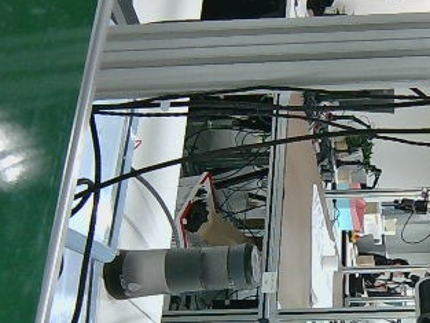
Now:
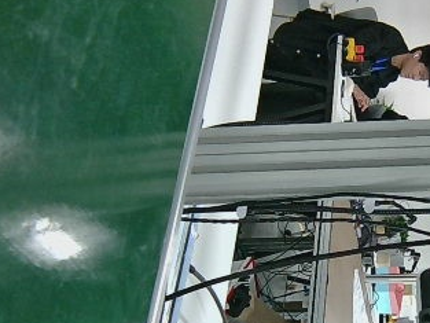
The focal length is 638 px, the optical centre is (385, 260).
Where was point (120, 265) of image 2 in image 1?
[31, 137]
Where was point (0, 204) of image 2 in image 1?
out of view
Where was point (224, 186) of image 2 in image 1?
[148, 83]
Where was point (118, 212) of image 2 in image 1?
[27, 91]
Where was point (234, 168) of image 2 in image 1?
[156, 66]
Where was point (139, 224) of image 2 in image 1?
[49, 104]
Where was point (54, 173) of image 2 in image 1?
out of view
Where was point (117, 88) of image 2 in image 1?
out of view
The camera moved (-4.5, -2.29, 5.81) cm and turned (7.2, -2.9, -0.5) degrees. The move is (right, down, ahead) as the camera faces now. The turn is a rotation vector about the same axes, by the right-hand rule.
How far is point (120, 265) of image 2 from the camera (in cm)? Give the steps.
Match in image 1: (31, 137)
Lens distortion: small
Without the rotation = (31, 137) rotated by (-7.2, 2.9, 0.5) degrees = (78, 218)
Disparity in y = 218 - 265 = -47 px
Pixels from centre = 218 - 260 = -42 px
Depth = (focal length × move down - pixels from centre × move ahead) / disparity = (638 × (-2.29) - (-42) × 5.81) / (-47) = (-1461.02 - (-244.02)) / (-47) = -1217 / (-47) = 25.9 cm
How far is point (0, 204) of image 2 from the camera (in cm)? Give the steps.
Match in image 1: out of view, so can't triangulate
Depth by eye ≈ 18.7 cm
